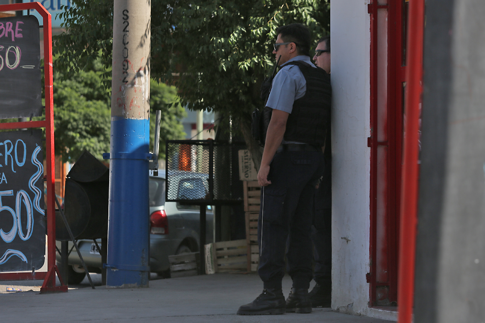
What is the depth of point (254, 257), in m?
15.984
